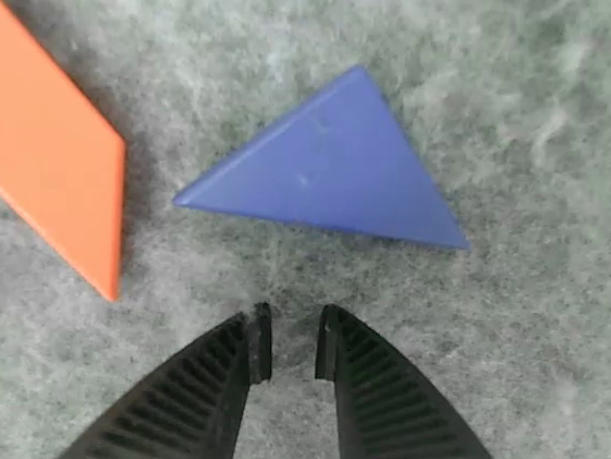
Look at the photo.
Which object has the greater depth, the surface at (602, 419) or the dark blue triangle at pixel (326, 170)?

The surface at (602, 419).

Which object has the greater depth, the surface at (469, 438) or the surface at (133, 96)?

The surface at (133, 96).

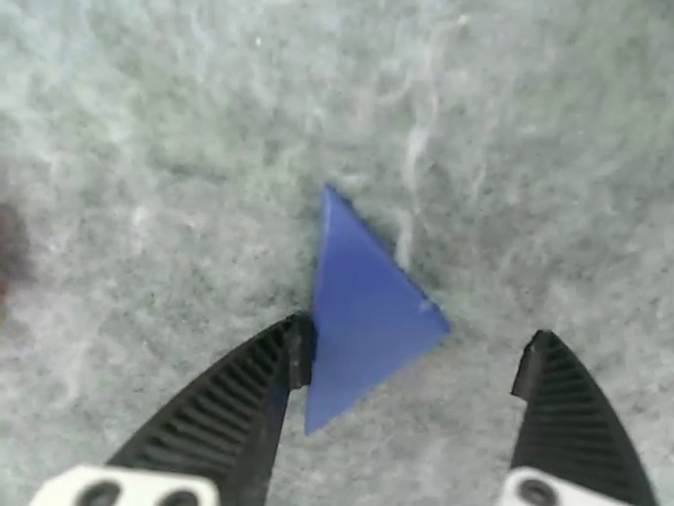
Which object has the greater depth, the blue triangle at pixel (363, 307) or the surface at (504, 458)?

The surface at (504, 458).

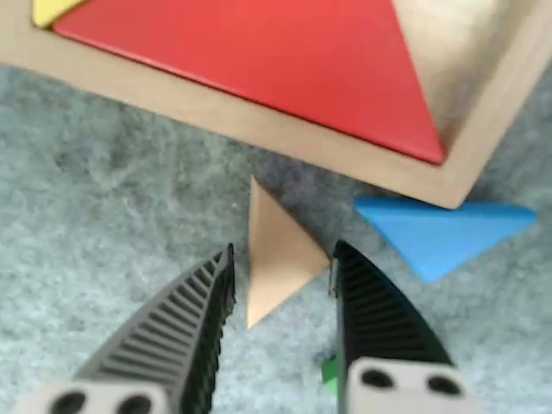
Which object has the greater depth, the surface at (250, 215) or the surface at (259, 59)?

The surface at (250, 215).

